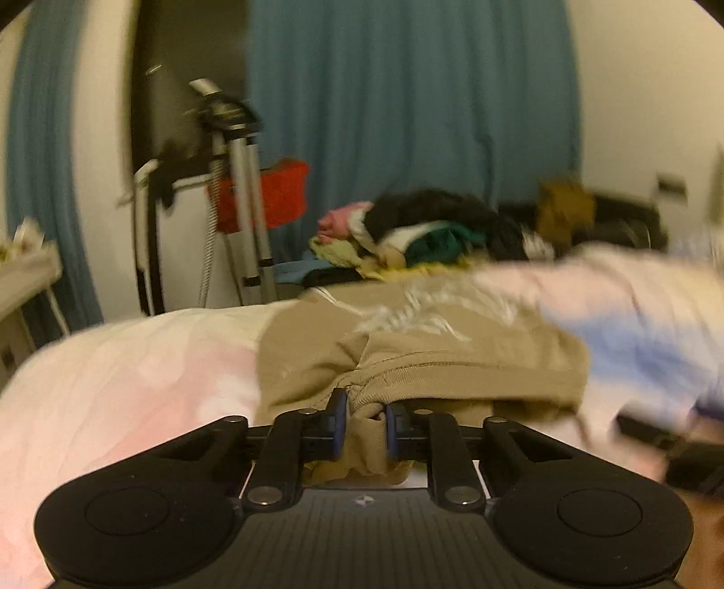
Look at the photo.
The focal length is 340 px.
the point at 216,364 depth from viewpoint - 0.29 m
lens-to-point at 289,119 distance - 1.22 m
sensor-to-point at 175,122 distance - 1.28 m
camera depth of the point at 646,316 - 0.34 m
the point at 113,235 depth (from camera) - 1.30 m
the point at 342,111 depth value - 1.25 m
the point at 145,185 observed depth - 0.85 m
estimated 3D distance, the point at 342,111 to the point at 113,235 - 1.22 m
